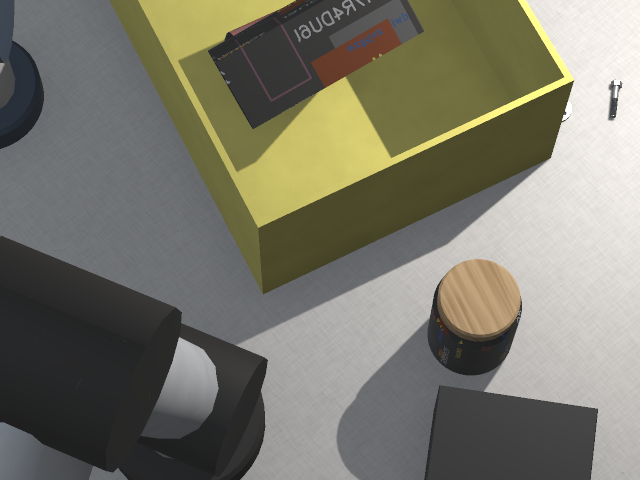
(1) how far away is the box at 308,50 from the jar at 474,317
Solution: 0.27 metres.
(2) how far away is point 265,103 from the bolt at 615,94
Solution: 0.36 metres.
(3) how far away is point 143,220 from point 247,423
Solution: 0.24 metres.
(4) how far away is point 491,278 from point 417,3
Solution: 0.34 metres.
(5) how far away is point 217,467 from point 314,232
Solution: 0.23 metres.
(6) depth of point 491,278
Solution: 1.63 metres.
